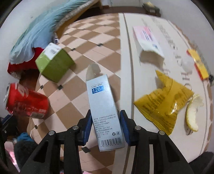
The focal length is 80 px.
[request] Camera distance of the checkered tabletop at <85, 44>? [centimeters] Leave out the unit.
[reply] 20.7
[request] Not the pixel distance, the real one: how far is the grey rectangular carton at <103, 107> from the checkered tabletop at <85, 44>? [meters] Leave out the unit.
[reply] 0.196
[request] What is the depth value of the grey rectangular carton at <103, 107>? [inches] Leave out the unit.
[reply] 4.0
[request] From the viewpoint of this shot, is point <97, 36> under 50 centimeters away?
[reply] Yep.
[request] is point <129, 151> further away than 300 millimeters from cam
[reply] Nope.
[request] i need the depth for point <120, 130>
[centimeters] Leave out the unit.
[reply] 8.8
